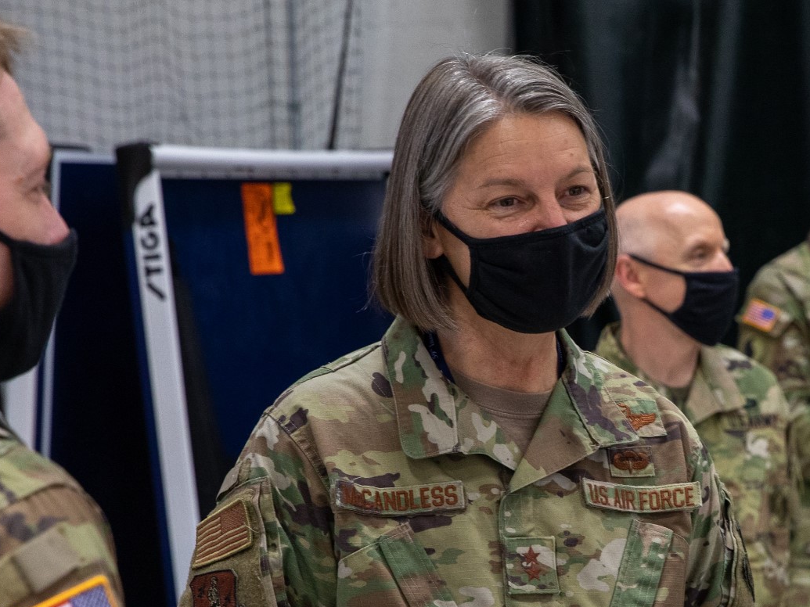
From where the picture was taken, the black face mask at (25,304) is about one hundred sixty-two centimetres away.
Relative to the camera, the uniform collar at (476,427) sits at a depth of one hundred ninety-five centimetres.
